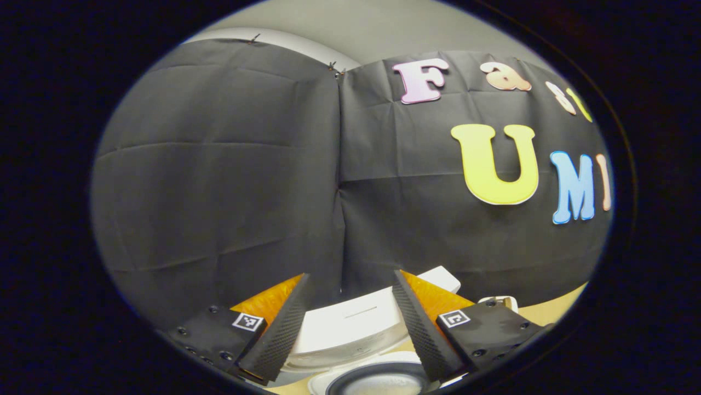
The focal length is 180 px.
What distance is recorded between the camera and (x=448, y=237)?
22.47 inches

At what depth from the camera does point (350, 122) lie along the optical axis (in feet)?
2.845

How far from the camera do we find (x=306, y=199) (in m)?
0.730

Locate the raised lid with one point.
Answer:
[356, 323]

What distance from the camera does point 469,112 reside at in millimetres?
510

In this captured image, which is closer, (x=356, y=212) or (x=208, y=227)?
(x=208, y=227)

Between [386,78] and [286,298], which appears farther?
[386,78]

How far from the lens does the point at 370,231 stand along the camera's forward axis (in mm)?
766

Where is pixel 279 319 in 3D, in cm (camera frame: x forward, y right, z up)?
(7.2, -4.1, -7.7)

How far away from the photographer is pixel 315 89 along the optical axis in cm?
78.6

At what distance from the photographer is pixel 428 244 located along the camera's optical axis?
61.5 centimetres

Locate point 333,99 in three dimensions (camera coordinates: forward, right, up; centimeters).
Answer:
(89.8, -11.1, 70.1)

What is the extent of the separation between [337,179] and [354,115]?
42.0cm

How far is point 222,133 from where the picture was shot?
440 mm

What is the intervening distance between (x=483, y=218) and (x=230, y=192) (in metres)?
0.881

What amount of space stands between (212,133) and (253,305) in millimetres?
620

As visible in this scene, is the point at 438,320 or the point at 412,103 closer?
the point at 438,320

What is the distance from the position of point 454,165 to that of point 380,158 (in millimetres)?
327
